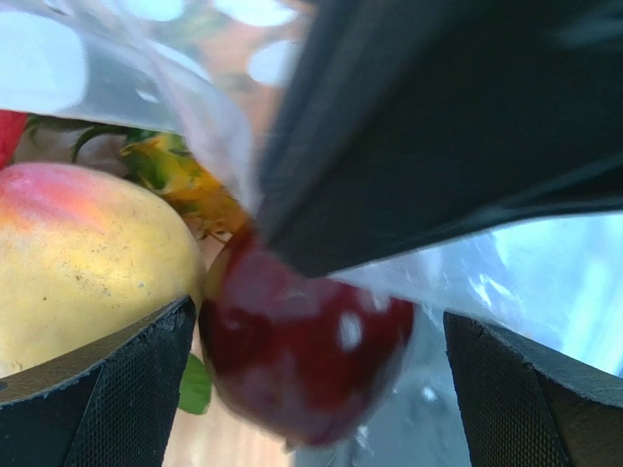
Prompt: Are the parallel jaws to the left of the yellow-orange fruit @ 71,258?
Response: nope

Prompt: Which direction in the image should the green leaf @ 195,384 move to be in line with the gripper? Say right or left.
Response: right

